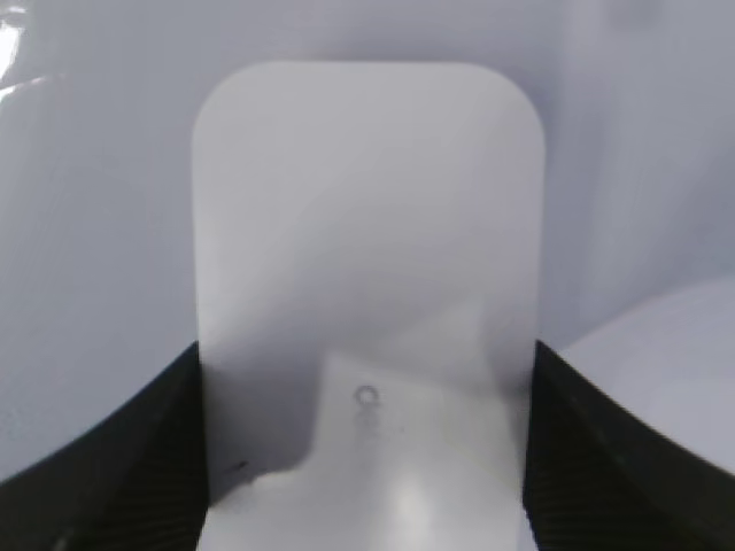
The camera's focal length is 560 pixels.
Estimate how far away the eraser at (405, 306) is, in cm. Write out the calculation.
Actual size ~ 5.9 cm
Endpoints: (196, 306), (536, 306)
Apparent size = 536 - 196 = 340 px
Distance from the camera = focal length * actual size / apparent size = 560 * 5.9 / 340 = 9.7 cm
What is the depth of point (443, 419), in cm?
10.3
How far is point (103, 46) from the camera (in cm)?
12.3
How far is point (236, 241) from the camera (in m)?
0.096
